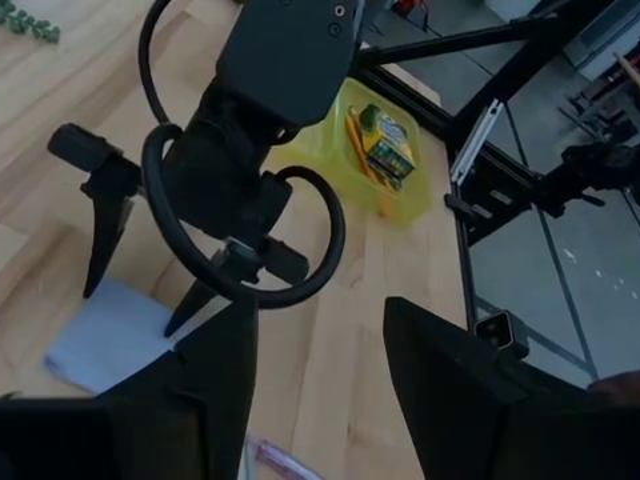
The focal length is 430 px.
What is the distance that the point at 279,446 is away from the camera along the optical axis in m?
0.310

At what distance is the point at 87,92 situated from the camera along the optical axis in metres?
0.399

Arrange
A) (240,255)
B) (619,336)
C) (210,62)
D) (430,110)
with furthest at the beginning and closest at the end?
(619,336) → (430,110) → (210,62) → (240,255)

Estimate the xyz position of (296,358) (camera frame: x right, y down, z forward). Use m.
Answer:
(-0.020, 0.099, 0.362)

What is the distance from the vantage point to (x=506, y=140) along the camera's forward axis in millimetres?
3710

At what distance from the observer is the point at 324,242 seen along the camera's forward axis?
46.7 centimetres

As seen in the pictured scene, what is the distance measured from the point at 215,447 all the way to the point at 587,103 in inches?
245.58

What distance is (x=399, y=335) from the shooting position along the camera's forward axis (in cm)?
9.5

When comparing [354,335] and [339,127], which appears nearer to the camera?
[354,335]

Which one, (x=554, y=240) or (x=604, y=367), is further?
(x=554, y=240)

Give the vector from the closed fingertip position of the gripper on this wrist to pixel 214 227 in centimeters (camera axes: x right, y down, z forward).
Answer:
(-6.1, -2.7, 12.9)

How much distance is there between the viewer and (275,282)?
390 mm

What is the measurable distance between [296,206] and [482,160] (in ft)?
1.639

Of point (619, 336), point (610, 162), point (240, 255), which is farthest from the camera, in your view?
point (619, 336)

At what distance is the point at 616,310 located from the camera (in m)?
3.174

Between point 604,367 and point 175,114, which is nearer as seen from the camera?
point 175,114

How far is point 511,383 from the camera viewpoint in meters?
0.065

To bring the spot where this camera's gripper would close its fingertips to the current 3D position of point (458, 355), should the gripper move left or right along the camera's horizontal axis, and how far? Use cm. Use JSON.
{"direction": "right", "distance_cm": 2.2}

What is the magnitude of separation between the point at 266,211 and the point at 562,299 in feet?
9.943

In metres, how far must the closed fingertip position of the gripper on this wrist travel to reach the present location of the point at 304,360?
0.269

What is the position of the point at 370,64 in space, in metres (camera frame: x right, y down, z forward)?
(0.086, -0.305, 0.762)

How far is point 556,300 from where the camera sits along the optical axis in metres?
2.765

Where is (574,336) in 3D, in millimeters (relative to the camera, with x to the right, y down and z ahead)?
(1482, 567, 2626)

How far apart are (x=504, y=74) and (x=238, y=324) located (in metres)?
0.779

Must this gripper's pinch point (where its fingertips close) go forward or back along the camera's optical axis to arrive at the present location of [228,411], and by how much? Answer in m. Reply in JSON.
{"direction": "back", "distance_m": 0.036}

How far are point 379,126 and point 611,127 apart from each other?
5.429 m

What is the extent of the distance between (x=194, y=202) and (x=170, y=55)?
0.360 metres
